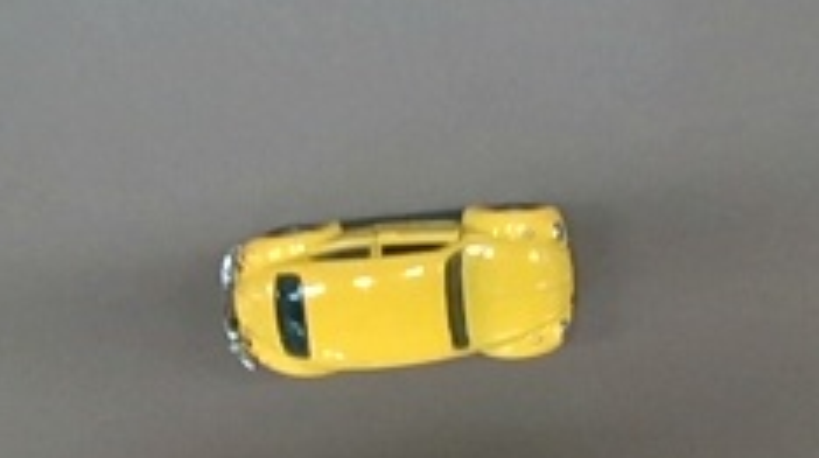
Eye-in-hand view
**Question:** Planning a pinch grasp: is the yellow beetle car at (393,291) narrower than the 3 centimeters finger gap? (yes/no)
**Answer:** No.

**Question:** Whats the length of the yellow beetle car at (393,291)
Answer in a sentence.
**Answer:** In the real world, the longest dimension of the yellow beetle car at (393,291) is about 10.7 centimeters.

